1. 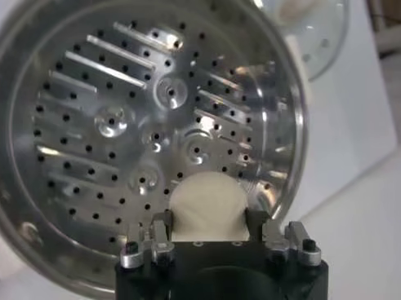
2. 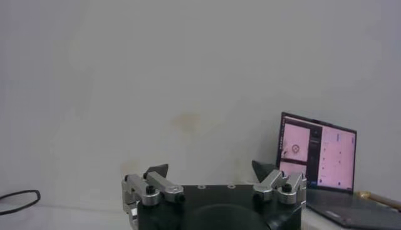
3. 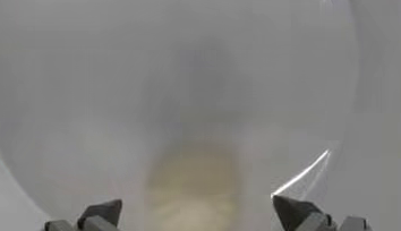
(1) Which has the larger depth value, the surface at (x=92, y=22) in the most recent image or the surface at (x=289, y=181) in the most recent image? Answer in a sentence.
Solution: The surface at (x=289, y=181) in the most recent image is more distant.
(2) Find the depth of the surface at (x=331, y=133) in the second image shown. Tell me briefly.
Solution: Looks like 75 cm.
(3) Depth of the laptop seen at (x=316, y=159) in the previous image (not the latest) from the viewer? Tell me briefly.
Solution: The depth is 72 cm.
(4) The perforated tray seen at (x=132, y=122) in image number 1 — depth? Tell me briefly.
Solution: About 30 cm.
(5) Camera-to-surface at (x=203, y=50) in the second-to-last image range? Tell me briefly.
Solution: It's about 71 cm away.
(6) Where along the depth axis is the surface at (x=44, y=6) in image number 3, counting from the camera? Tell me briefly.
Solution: Looks like 28 cm.
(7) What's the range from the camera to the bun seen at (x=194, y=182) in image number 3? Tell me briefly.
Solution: Roughly 33 cm.
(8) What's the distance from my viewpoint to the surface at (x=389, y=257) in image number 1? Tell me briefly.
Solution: Around 44 cm.
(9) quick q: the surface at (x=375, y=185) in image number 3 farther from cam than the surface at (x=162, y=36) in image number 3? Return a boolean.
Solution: True
